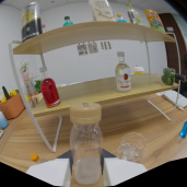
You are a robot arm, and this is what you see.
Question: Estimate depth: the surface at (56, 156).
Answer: about 23.6 cm

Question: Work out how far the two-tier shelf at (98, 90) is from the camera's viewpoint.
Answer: about 27.3 cm

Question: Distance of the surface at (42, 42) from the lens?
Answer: about 17.1 cm

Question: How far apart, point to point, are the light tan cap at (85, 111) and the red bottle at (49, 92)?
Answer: about 15.0 cm

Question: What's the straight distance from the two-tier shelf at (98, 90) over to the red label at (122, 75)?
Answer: about 8.7 cm

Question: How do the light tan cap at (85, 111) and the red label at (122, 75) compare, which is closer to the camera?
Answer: the light tan cap

